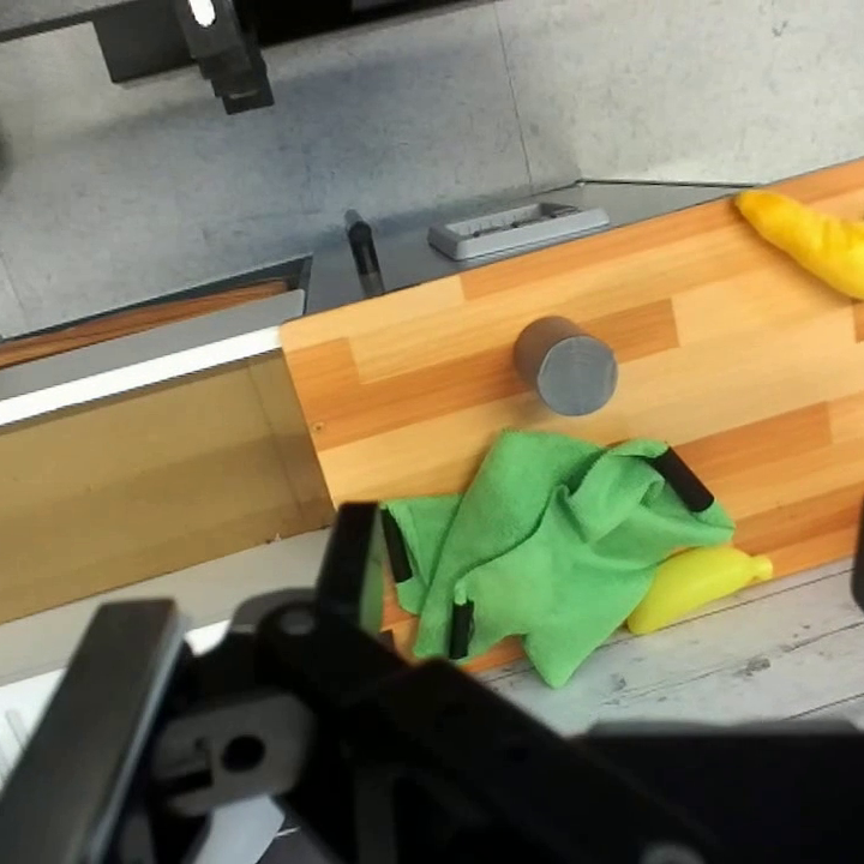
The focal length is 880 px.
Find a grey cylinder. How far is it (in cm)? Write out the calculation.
Location: (575, 373)
Opposite edges: (541, 402), (587, 333)
Size in the image = √((587 - 541)² + (402 - 333)²) = 83 px
True size ≈ 4.3 cm
Depth = focal length × true size / size in the image = 880 × 4.3 / 83 = 45.6 cm
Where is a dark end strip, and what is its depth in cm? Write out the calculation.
Location: (682, 480)
Opposite edges: (661, 456), (706, 508)
Size in the image = √((706 - 661)² + (508 - 456)²) = 69 px
True size ≈ 4.0 cm
Depth = focal length × true size / size in the image = 880 × 4.0 / 69 = 51.0 cm
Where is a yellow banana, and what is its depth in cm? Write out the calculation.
Location: (695, 586)
Opposite edges: (680, 553), (704, 606)
Size in the image = √((704 - 680)² + (606 - 553)²) = 58 px
True size ≈ 3.6 cm
Depth = focal length × true size / size in the image = 880 × 3.6 / 58 = 54.6 cm
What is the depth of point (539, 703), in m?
0.517
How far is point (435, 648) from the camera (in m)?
0.551
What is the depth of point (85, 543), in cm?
62.1
